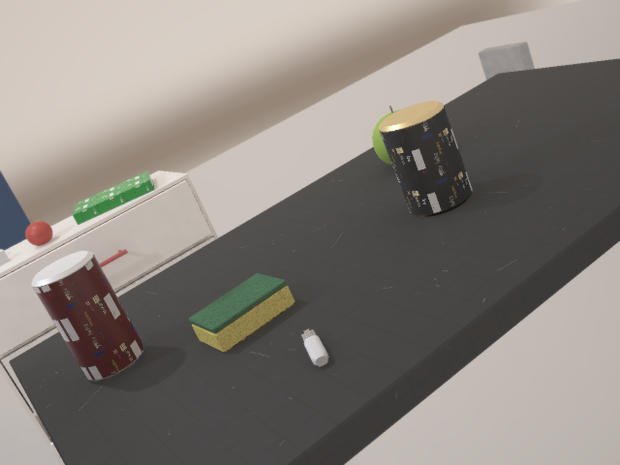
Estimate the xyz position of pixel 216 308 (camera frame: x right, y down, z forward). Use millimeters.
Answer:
(-93, 76, 705)

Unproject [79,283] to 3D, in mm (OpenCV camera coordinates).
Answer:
(-223, 49, 689)

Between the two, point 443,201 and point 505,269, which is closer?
point 505,269

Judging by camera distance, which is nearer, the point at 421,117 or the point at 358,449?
the point at 358,449

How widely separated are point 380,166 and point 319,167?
10.045 feet

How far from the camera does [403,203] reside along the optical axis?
2.786 ft

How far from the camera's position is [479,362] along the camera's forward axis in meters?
1.77

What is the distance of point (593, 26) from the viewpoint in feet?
15.02

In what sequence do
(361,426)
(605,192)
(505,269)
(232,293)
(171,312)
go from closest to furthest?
(361,426) → (505,269) → (605,192) → (232,293) → (171,312)

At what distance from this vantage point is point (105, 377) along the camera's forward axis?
0.72m

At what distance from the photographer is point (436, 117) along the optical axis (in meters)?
0.74

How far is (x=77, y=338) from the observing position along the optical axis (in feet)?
2.30

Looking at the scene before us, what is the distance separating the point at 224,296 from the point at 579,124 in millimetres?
478

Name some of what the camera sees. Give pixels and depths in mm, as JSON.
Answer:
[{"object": "can", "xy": [426, 159], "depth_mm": 749}]

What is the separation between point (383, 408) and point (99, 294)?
32.8cm

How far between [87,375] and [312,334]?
259 millimetres

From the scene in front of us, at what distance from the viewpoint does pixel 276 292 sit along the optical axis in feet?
2.29

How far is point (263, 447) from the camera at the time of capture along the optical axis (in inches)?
20.13
